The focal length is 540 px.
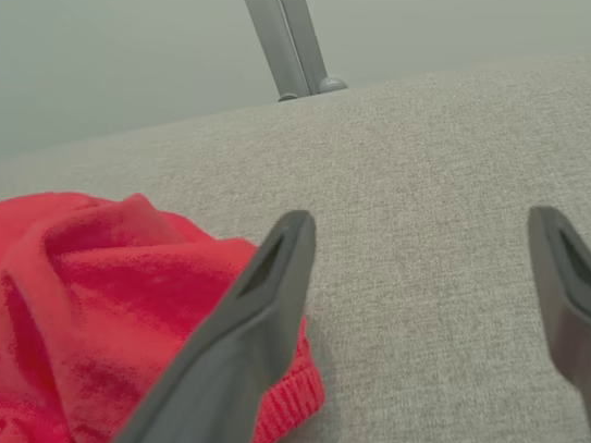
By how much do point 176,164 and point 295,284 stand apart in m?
0.28

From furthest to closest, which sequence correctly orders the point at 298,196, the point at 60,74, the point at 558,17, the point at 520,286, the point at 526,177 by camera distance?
1. the point at 60,74
2. the point at 558,17
3. the point at 298,196
4. the point at 526,177
5. the point at 520,286

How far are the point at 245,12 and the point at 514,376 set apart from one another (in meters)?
0.60

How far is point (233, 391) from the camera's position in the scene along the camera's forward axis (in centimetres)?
7.6

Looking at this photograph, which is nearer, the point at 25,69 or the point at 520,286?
the point at 520,286

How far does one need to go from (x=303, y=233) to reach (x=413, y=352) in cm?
10.5

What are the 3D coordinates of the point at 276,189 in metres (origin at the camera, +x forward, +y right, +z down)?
(0.298, -0.009, -0.017)

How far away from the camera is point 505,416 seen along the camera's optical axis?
162 mm

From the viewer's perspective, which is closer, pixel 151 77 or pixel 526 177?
pixel 526 177

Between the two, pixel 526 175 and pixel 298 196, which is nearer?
pixel 526 175

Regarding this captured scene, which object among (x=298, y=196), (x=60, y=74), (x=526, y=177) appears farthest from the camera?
(x=60, y=74)

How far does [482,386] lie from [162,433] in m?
0.13

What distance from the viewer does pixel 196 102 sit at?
0.75 m

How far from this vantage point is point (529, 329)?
180 millimetres

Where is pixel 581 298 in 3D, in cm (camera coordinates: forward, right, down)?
(7.8, 4.4, 1.2)

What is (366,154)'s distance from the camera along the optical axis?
301mm

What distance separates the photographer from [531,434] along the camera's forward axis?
0.511ft

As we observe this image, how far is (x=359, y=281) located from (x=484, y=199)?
0.07 m

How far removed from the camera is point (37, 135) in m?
0.81

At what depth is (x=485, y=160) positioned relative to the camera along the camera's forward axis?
0.26 meters

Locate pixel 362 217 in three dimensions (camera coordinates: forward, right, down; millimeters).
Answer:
(256, 33, -2)

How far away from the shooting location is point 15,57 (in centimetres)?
74.2

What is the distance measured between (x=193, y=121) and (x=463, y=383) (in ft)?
1.03
